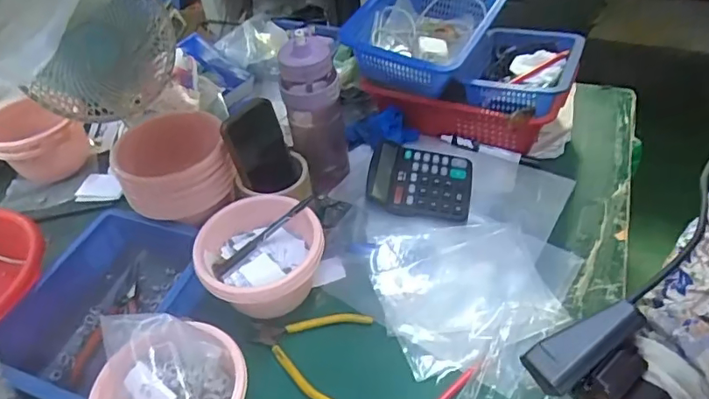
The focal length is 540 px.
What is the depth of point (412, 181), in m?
0.763
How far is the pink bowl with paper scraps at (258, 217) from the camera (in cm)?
67.3
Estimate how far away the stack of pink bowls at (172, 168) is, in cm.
73.7
